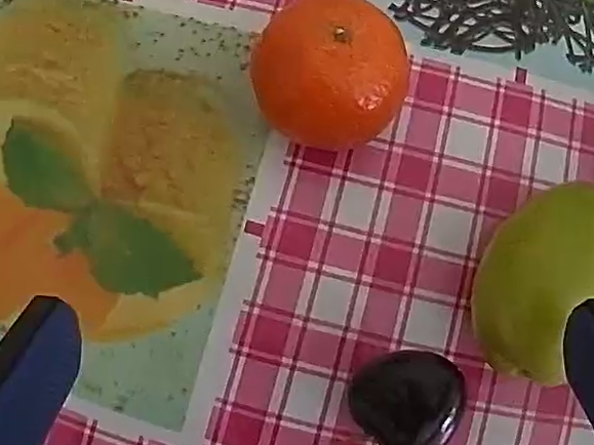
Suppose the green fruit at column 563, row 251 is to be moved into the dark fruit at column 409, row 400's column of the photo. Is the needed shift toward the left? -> Yes
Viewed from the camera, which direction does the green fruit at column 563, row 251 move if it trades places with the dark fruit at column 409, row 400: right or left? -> Left
